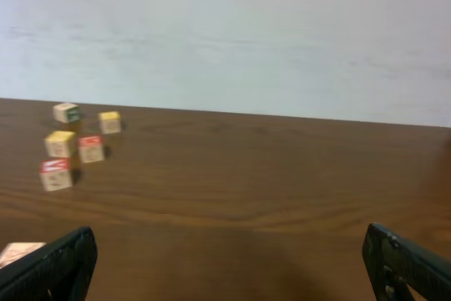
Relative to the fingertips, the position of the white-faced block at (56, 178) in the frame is higher.
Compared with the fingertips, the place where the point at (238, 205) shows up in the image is higher.
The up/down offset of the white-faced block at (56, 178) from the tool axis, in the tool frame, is 110 millimetres down.
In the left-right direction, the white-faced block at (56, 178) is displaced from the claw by 221 millimetres to the left.
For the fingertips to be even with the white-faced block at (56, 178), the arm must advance 232 millimetres.
